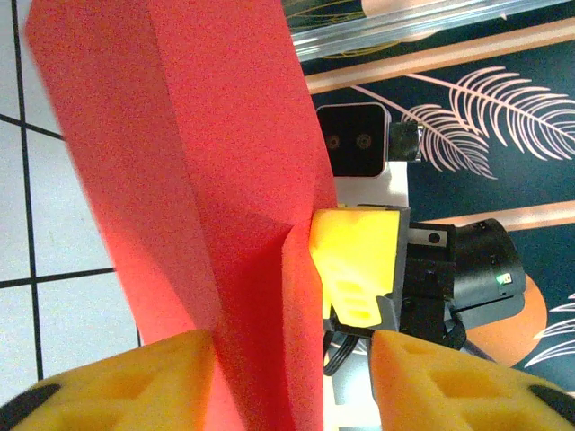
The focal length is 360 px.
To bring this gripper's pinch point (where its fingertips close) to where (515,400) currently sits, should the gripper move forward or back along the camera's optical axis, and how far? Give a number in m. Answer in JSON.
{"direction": "back", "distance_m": 0.034}

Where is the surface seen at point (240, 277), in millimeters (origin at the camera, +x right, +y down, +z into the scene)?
(-11, 15, 89)

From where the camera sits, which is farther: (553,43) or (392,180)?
(553,43)

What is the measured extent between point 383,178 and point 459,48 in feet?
2.189

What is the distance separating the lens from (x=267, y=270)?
99mm

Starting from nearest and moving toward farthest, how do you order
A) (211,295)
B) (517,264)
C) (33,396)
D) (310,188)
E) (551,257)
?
(33,396) < (211,295) < (310,188) < (517,264) < (551,257)

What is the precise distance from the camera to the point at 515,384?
0.064m

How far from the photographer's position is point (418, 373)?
68 mm

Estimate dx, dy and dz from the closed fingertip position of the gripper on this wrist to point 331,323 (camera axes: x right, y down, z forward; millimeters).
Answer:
(21, 18, 81)

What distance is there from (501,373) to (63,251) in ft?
0.865

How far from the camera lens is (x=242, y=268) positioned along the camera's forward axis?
0.090m

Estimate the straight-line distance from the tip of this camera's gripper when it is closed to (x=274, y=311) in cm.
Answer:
1.1

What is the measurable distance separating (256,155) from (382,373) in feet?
0.212

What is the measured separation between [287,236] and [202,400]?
0.165 ft

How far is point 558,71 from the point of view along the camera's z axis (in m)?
0.671

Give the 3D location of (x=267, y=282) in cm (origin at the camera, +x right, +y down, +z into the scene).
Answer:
(-0.5, 1.8, 9.8)

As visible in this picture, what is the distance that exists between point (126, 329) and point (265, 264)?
0.822 feet

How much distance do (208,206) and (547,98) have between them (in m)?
0.817

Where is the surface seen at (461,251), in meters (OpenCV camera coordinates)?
(0.120, 0.023, 0.242)

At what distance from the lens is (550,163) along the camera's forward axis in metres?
0.666

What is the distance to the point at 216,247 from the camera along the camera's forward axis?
0.084 meters

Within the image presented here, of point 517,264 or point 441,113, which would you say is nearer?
point 517,264

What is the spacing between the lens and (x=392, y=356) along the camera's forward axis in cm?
7.8

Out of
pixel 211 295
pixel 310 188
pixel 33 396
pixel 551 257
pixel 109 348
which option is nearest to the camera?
pixel 33 396

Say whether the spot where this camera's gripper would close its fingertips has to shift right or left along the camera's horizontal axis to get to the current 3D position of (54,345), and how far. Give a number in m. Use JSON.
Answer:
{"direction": "left", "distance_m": 0.151}

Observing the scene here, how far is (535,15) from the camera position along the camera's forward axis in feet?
2.250

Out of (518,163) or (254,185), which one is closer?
(254,185)
